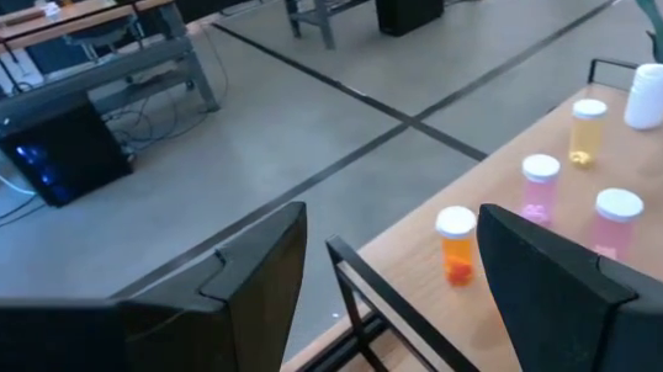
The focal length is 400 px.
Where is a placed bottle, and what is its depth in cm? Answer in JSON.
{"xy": [589, 109], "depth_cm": 35.8}
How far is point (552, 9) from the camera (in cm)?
337.2
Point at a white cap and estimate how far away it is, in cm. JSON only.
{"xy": [455, 223], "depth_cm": 27.7}
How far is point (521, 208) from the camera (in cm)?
35.1
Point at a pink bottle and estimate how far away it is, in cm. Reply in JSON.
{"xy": [620, 205], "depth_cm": 26.6}
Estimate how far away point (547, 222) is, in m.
0.33
